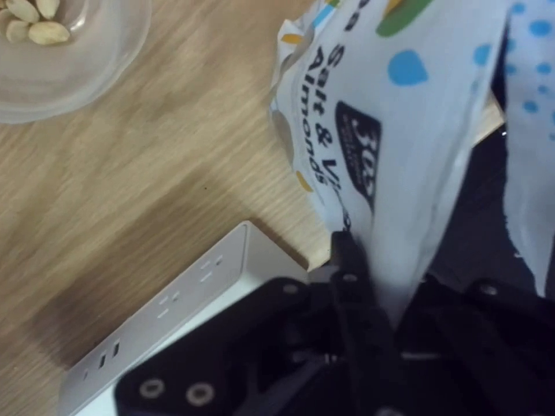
What depth does the camera see pixel [177, 247] at, in inches?
11.2
Which is more close to camera, pixel [315, 301] or pixel [80, 132]?
pixel [315, 301]
Which is closer to the camera if you compare pixel [305, 377] and pixel [58, 130]?
pixel [305, 377]
What's the camera's distance to pixel [241, 275], in inches?
9.4
